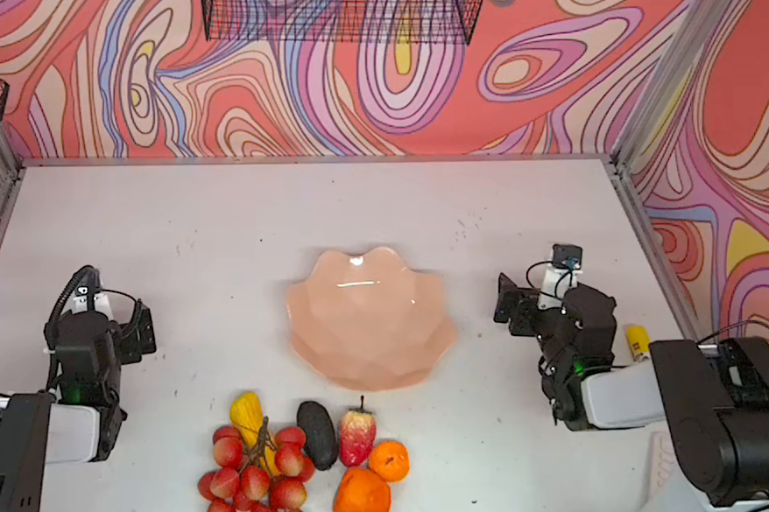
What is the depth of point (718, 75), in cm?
103.2
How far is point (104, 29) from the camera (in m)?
1.071
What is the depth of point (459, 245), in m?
1.114
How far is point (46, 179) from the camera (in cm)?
125.7
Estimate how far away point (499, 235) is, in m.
1.130
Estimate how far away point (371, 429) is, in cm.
86.0
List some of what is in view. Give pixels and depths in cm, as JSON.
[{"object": "red fake strawberry", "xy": [357, 428], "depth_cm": 85.0}, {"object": "small orange tangerine", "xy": [389, 459], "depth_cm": 83.2}, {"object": "yellow fake mango", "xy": [247, 410], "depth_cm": 87.1}, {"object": "orange fake persimmon", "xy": [363, 494], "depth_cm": 78.3}, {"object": "red grape bunch", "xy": [243, 479], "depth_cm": 79.0}, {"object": "dark fake avocado", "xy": [321, 441], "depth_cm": 84.5}]
